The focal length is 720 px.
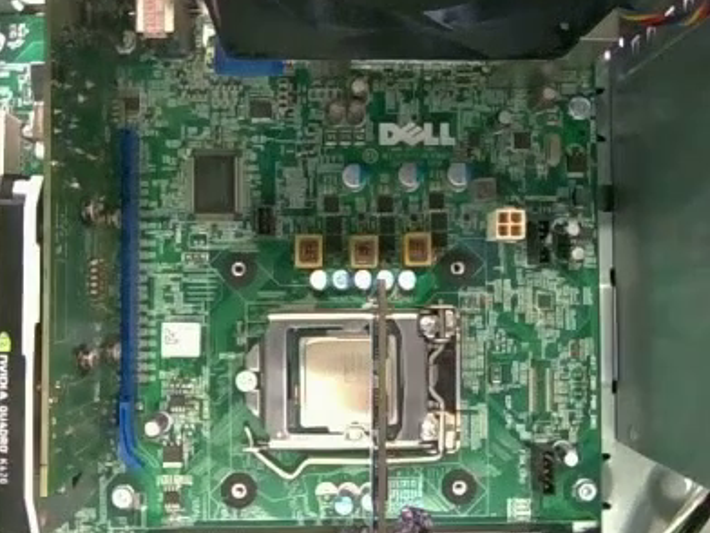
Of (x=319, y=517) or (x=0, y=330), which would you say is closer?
(x=0, y=330)

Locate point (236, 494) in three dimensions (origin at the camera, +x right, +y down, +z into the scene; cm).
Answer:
(-4.0, 7.7, 24.1)

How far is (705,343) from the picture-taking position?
201 mm

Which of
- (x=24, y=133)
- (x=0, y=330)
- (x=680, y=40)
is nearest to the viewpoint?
(x=0, y=330)

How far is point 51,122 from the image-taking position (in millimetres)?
173

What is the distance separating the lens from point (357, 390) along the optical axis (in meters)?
0.24

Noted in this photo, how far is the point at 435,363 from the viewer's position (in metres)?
0.24

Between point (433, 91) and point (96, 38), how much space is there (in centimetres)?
11.2

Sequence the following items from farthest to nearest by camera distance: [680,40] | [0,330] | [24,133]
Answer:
[24,133]
[680,40]
[0,330]

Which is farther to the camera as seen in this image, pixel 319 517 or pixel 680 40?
pixel 319 517

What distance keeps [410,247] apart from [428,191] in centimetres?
2.2

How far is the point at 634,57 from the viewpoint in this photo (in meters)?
0.24

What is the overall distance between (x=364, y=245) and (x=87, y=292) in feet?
0.30

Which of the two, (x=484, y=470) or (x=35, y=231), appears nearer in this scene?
(x=35, y=231)

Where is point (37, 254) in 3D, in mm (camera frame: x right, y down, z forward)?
(-78, -3, 173)

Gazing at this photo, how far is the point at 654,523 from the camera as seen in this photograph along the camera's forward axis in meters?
0.26

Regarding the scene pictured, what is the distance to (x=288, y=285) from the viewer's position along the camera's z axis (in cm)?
24.6

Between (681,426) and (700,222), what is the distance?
0.06 meters

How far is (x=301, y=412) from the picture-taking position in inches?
9.43

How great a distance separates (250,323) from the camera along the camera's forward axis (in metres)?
0.24

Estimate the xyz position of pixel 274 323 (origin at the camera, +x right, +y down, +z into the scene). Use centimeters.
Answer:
(-2.7, 1.9, 24.1)

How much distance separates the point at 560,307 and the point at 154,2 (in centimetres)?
16.7

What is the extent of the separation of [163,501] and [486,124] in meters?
0.17
